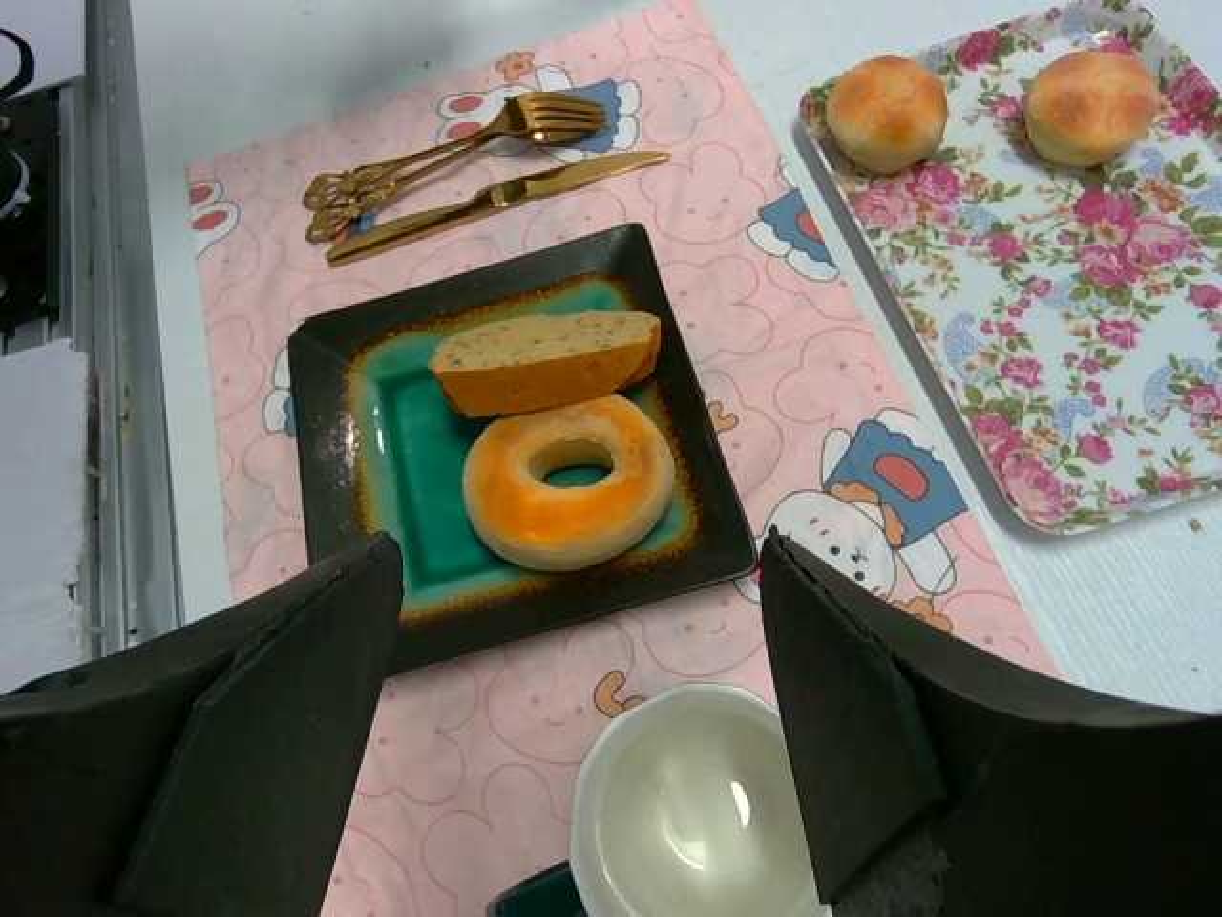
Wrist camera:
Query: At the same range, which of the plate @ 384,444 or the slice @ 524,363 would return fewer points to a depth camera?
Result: the slice
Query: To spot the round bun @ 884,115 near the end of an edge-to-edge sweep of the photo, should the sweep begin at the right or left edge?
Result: left
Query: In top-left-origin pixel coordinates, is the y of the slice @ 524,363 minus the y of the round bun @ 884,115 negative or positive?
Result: positive
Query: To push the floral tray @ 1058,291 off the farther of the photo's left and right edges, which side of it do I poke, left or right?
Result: right
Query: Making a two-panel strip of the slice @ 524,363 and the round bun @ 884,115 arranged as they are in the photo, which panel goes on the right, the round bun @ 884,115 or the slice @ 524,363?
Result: the round bun
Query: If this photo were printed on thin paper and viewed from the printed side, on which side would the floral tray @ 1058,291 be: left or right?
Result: right
